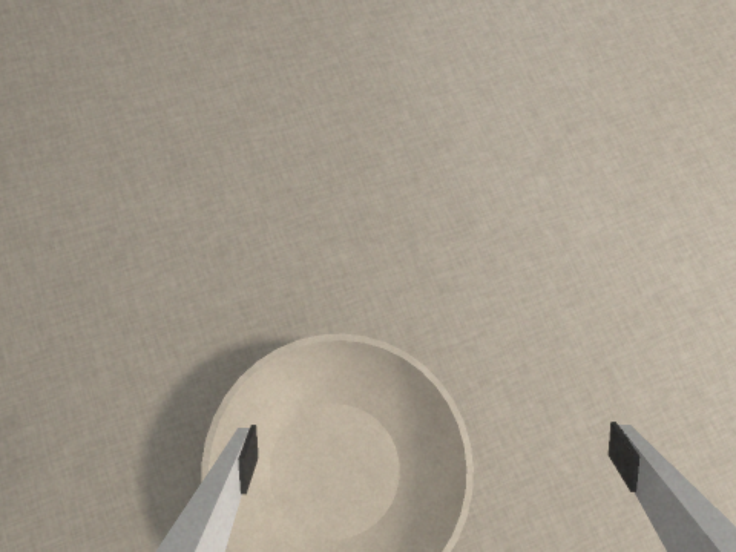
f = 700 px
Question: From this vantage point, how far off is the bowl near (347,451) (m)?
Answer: 0.329 m.

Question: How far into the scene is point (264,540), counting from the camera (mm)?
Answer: 303 mm.

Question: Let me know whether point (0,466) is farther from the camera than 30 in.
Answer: No.

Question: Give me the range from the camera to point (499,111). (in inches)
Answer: 15.7 in.

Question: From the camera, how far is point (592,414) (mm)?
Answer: 352 mm.

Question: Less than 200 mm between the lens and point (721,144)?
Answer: No.

